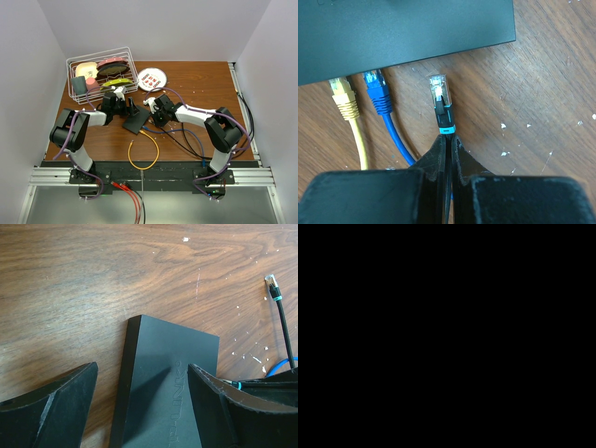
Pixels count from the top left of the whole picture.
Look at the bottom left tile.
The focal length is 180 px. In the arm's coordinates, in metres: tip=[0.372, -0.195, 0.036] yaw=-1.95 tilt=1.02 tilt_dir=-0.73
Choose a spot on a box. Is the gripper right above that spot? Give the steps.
Box: at (167, 378)
Spot straight below the gripper: (141, 367)
Error right in the image ~ 0.026 m
Error up in the image ~ -0.010 m
Image right, in the arm's axes = (cos(yaw), sin(yaw)) = (cos(-1.95), sin(-1.95)) = (-0.370, -0.929)
Image up, in the arm's axes = (-sin(yaw), cos(yaw)) = (0.929, -0.370)
Move = error right * image right + error up * image up = 0.026 * (-0.370, -0.929) + (-0.010) * (0.929, -0.370) = (-0.019, -0.020) m
New position = tip + move = (0.372, -0.195) + (-0.019, -0.020) = (0.353, -0.215) m
Length of the move = sqrt((-0.019)**2 + (-0.020)**2) = 0.028 m
Lined up (within 0.02 m)? 0.028 >= 0.02, so no
